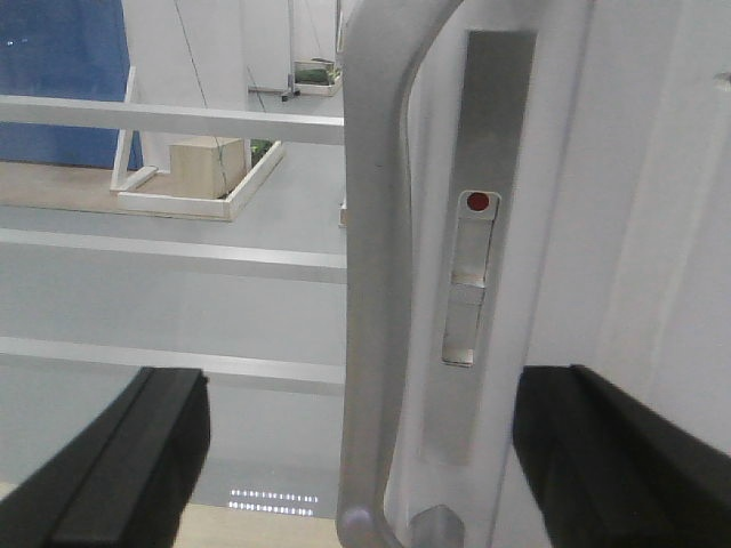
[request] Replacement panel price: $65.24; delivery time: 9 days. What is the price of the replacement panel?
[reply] $65.24
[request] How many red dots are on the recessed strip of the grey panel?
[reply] One
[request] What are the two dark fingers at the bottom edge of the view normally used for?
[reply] Gripping and picking up objects
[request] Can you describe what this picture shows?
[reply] A close view of a pale grey panel with a thick curved edge and a recessed strip, beside grey horizontal rails, with a wooden block and white frames in the background and dark gripper fingers at the bottom.
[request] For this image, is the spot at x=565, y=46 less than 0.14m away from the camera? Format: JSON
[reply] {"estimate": false}
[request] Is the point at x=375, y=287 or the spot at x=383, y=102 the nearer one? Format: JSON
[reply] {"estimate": "spot at x=383, y=102"}
